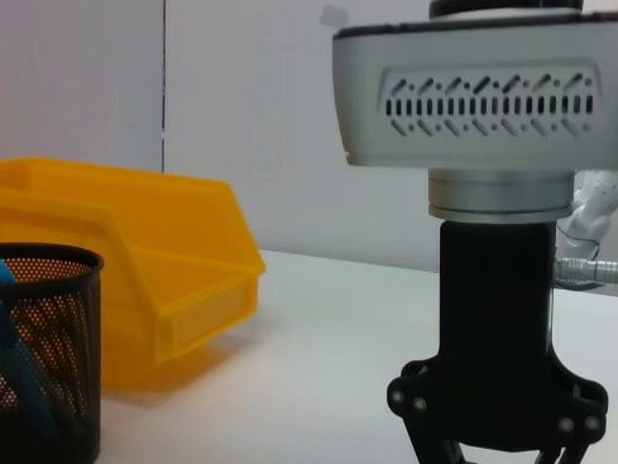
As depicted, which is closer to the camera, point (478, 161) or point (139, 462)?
point (478, 161)

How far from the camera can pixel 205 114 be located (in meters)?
0.897

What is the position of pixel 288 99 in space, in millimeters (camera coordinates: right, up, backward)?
(-23, 149, -869)

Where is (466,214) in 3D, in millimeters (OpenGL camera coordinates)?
(55, 6, -269)

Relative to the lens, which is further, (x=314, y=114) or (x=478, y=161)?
(x=314, y=114)

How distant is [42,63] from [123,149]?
160 millimetres

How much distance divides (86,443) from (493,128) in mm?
266

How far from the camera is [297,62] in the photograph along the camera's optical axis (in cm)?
85.8

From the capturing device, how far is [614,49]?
22.8cm

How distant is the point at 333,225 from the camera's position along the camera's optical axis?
0.882 m

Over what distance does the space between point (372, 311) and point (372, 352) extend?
10.3 centimetres

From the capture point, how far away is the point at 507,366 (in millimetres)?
283

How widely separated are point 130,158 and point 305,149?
193 millimetres

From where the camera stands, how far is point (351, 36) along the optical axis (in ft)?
0.818

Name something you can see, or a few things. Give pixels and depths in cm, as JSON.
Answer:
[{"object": "pen holder", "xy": [13, 371], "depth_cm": 35.6}]

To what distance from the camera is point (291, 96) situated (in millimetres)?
867

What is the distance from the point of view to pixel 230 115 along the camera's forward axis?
0.889 meters

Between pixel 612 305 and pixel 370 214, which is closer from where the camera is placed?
pixel 612 305
